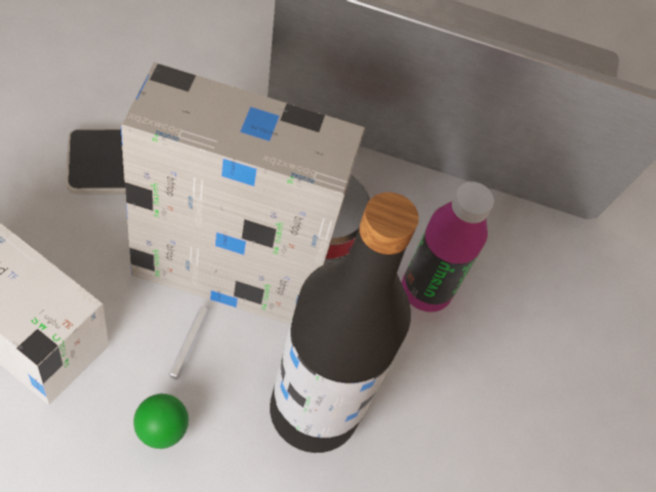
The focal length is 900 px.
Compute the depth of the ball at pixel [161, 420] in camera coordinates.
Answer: 0.679 m
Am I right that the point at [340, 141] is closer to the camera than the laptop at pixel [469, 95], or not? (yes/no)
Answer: yes
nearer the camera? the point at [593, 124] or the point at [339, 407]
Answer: the point at [339, 407]
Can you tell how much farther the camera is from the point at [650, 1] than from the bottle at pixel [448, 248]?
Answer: 0.353 m
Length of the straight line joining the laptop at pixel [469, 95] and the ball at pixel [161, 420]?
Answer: 0.366 m
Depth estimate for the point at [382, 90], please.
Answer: 0.791 m
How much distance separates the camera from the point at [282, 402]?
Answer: 0.683 m
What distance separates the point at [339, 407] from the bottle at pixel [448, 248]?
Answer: 0.165 m
